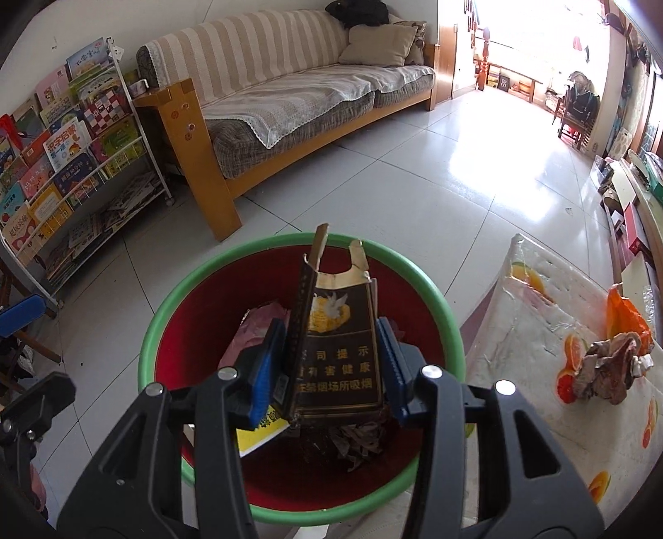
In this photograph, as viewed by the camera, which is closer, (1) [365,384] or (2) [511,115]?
(1) [365,384]

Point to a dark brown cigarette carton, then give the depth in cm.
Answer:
(337, 343), 10.5 cm

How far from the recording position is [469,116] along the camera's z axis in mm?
1673

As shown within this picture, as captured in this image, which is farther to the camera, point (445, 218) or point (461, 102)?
point (461, 102)

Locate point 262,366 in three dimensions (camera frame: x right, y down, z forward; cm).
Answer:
(-2.5, 3.9, 8.5)

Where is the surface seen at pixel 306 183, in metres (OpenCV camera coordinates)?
(-0.103, -0.337, 1.082)

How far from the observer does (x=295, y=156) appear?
3.104ft

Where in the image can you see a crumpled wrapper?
[609,367]

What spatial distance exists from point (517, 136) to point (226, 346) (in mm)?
2347

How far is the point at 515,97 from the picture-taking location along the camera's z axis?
8.343 feet

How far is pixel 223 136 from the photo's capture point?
663 millimetres

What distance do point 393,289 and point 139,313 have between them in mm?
912

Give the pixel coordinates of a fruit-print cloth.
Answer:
[580,414]

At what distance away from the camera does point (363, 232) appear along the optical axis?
2.866ft

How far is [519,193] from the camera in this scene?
3.274ft

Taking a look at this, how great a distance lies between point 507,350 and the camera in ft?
0.563

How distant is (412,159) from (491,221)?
20.33 inches

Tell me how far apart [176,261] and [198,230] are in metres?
0.169

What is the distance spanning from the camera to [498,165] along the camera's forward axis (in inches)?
45.94

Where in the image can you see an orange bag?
(621, 315)

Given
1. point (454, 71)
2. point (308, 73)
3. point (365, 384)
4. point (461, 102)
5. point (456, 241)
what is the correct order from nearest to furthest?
1. point (365, 384)
2. point (456, 241)
3. point (308, 73)
4. point (454, 71)
5. point (461, 102)
